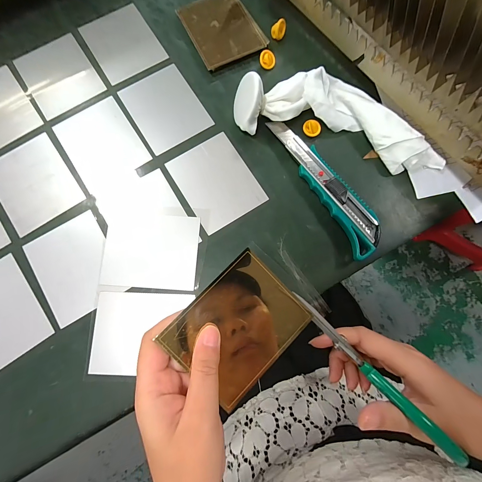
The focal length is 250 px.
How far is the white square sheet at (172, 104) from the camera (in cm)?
30.4
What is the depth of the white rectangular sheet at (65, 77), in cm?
31.4
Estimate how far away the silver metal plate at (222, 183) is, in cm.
28.8
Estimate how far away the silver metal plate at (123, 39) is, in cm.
32.6
